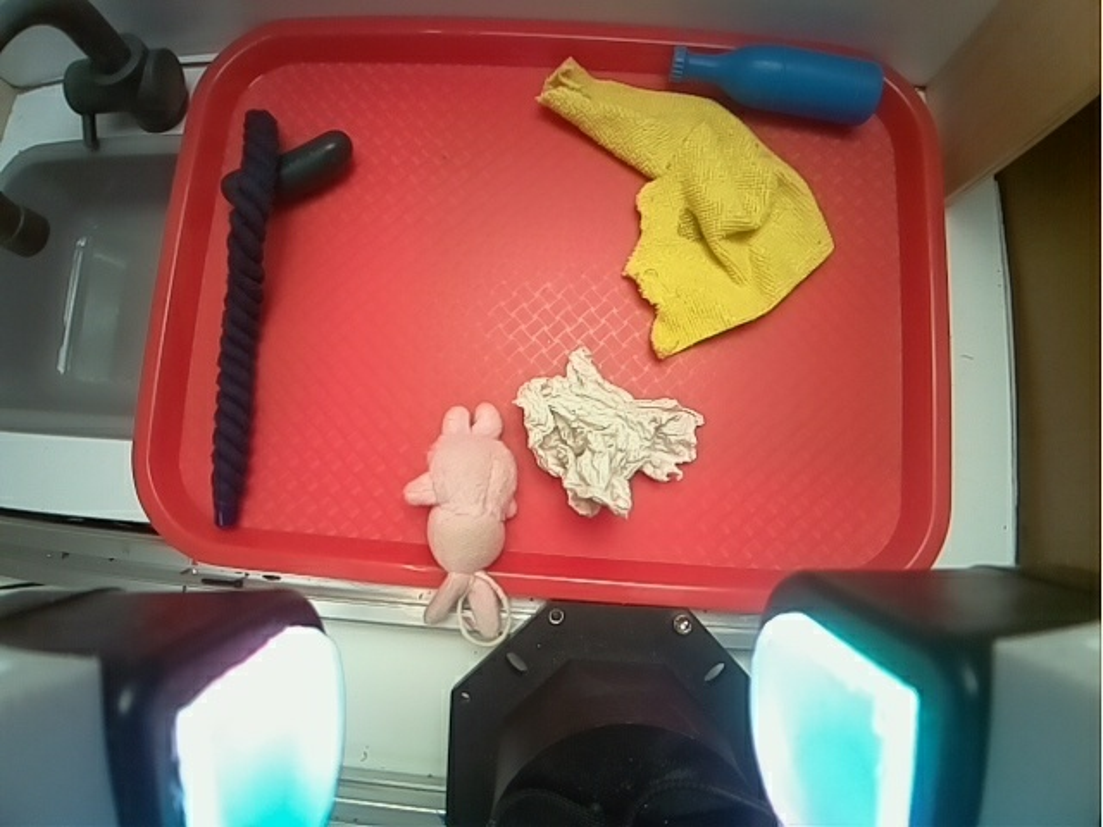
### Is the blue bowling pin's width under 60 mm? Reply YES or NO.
YES

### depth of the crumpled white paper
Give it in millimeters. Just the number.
260

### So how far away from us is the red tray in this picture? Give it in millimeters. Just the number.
303

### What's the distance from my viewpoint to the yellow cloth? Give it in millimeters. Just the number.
284

